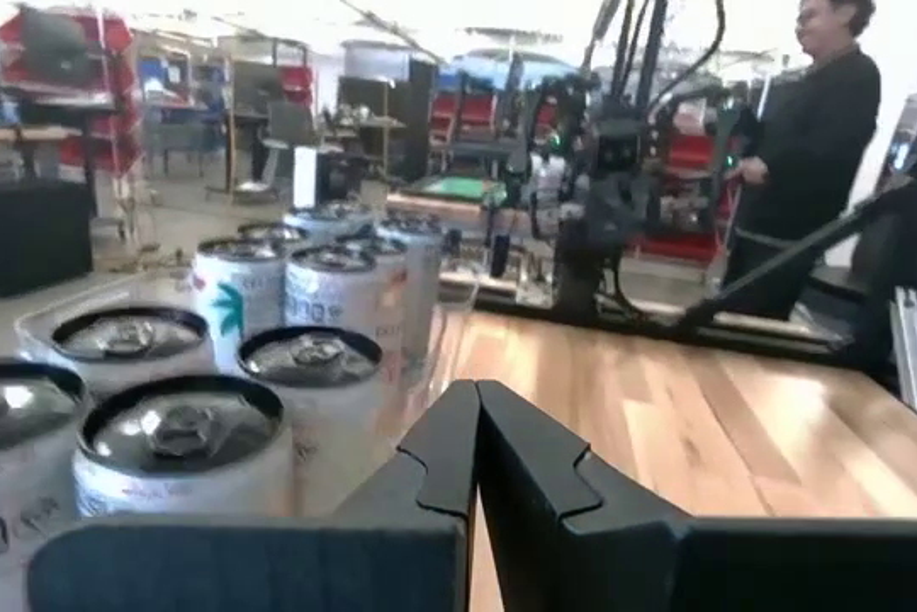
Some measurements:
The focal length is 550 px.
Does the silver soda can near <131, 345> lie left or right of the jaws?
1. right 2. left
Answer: 2.
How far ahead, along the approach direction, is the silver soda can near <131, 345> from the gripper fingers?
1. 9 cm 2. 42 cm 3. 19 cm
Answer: 1.
